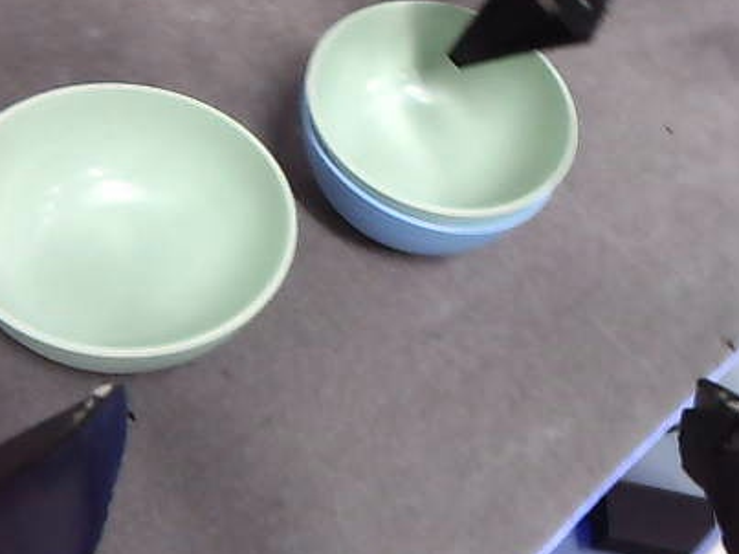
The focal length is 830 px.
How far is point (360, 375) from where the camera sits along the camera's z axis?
0.395m

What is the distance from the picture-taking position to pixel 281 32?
507 mm

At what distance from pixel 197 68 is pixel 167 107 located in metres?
0.092

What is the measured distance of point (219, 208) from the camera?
39.9 centimetres

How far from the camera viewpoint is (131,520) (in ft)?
1.103

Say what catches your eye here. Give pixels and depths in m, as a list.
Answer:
- blue bowl (360, 197): 0.390 m

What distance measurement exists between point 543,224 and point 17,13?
1.029ft

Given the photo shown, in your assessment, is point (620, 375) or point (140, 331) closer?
point (140, 331)

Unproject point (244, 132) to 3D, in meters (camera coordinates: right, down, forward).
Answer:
(-0.058, -0.067, 0.388)

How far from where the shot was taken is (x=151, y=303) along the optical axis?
0.381 meters

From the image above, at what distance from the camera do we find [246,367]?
0.383 m

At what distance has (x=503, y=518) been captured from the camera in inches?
14.75

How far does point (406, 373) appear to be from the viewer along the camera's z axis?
0.401 meters

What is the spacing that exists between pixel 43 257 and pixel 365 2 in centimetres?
27.7

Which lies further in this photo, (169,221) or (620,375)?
(620,375)

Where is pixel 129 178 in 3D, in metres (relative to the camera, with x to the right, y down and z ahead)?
(-0.114, -0.047, 0.402)

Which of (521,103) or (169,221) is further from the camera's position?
(521,103)

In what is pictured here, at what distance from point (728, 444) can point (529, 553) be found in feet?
0.890
